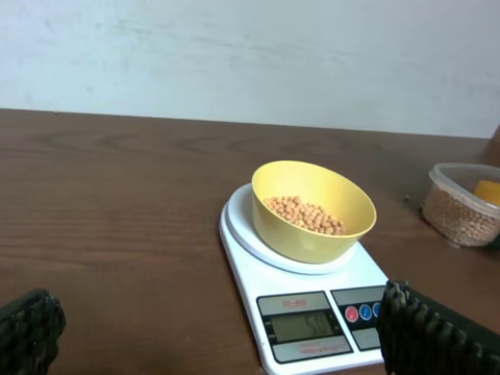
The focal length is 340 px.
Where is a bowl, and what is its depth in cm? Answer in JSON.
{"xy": [284, 177], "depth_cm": 37.1}
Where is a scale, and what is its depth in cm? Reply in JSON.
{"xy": [313, 306], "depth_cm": 28.9}
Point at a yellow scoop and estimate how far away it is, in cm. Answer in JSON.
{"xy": [495, 193], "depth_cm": 45.3}
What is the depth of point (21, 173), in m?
0.40
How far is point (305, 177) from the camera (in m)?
0.37
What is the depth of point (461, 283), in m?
0.39
